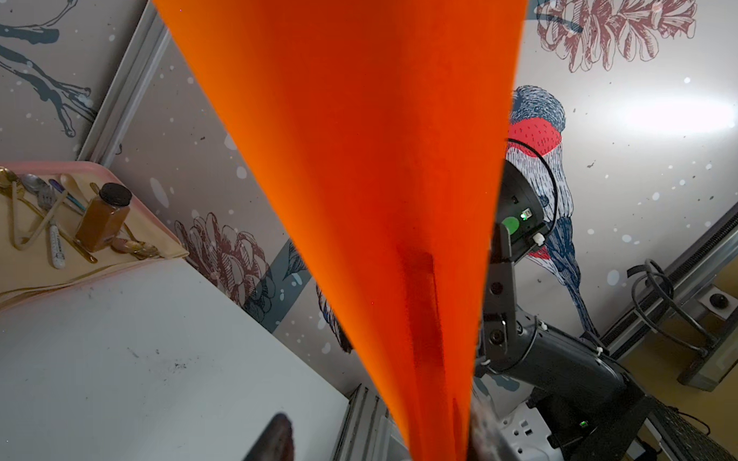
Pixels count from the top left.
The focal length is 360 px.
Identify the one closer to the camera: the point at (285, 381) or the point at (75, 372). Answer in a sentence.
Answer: For the point at (285, 381) versus the point at (75, 372), closer to the camera is the point at (75, 372).
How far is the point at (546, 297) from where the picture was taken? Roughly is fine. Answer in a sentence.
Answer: The point at (546, 297) lies at roughly 0.69 m from the camera.
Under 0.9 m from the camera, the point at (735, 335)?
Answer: Yes.
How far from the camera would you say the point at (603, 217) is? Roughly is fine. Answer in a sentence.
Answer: The estimated depth of the point at (603, 217) from the camera is 0.64 m.
